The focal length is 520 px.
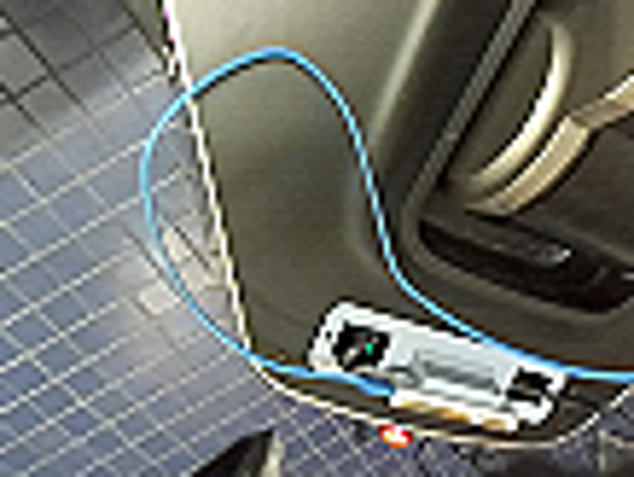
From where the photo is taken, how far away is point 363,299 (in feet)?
1.172

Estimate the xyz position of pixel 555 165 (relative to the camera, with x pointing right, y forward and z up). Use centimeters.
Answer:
(12.0, 25.4, 3.7)

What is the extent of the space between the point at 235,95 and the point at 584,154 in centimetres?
18.6

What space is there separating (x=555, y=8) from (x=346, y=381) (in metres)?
0.260

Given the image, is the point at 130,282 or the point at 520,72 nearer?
the point at 520,72

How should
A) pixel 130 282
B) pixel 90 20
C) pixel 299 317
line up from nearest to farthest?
pixel 299 317 → pixel 90 20 → pixel 130 282

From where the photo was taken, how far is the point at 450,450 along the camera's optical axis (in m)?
0.926

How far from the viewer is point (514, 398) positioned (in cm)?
41.3

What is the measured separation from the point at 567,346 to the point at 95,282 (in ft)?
1.770

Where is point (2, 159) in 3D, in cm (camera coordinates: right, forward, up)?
(-34.0, 58.5, 8.5)

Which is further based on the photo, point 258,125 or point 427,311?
point 427,311

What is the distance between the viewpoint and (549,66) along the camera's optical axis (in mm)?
250

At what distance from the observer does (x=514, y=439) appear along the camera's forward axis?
0.424 m

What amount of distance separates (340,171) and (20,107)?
16.49 inches

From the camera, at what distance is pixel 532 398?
16.42 inches

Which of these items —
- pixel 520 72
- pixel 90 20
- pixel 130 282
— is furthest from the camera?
pixel 130 282

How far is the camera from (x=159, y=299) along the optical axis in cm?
68.6

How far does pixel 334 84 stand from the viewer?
304mm

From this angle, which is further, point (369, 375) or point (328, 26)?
point (369, 375)

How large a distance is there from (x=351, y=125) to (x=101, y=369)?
22.10 inches

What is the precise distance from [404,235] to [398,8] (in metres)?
0.133

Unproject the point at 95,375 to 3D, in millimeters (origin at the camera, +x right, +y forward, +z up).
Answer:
(-296, 714, -184)

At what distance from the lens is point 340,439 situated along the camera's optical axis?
2.815 feet
